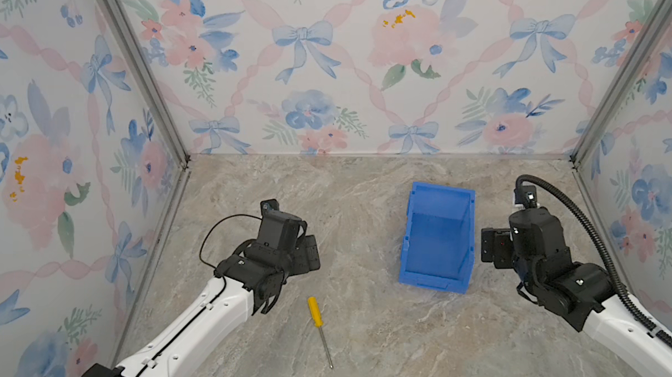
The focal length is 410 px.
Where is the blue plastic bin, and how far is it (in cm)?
(440, 228), 106.4 cm
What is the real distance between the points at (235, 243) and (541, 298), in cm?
72.6
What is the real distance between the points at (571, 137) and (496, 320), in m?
0.631
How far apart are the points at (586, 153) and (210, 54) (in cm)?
106.8
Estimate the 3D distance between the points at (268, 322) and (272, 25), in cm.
67.6
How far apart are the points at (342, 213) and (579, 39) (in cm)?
70.7
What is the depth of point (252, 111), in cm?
113.6
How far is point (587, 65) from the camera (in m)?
1.029
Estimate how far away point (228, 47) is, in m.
0.994
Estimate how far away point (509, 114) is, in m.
1.144
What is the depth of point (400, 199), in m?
1.133
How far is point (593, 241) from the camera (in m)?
0.513
